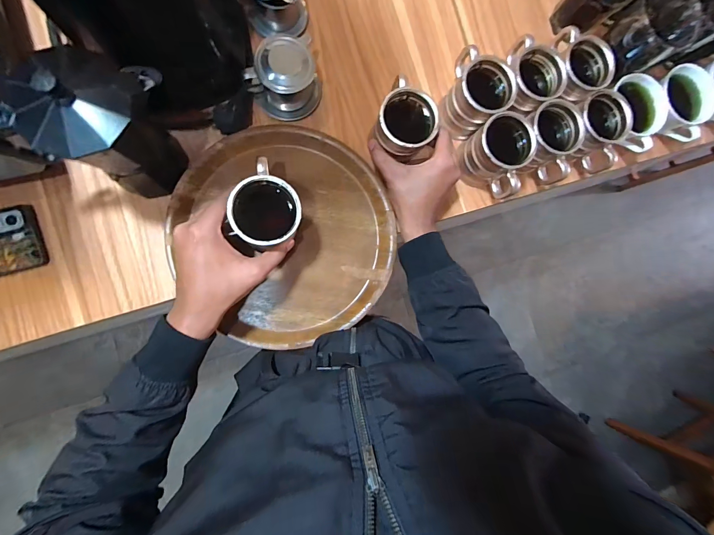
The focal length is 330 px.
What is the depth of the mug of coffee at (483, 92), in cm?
45.7
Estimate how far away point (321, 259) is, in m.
0.434
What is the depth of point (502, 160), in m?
0.424
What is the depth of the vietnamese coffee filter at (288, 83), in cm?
42.5
